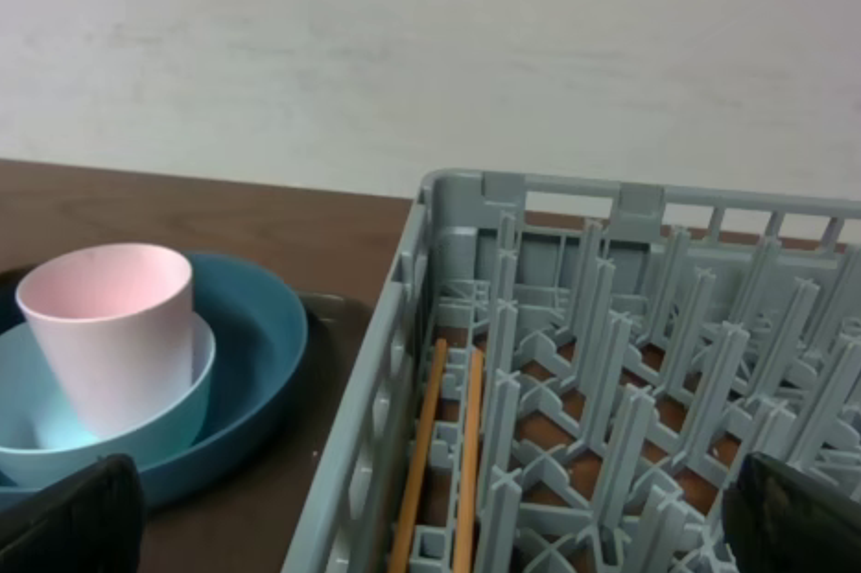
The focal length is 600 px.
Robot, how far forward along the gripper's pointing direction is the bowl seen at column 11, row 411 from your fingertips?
17.5 centimeters
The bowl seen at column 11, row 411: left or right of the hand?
Left
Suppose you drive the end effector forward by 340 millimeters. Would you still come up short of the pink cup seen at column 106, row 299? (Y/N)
N
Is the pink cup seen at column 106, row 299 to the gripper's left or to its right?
Left
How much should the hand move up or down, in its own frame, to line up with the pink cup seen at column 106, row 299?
6.4 centimeters down
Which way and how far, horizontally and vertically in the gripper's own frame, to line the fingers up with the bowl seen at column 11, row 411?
21.1 centimeters left and 11.1 centimeters down
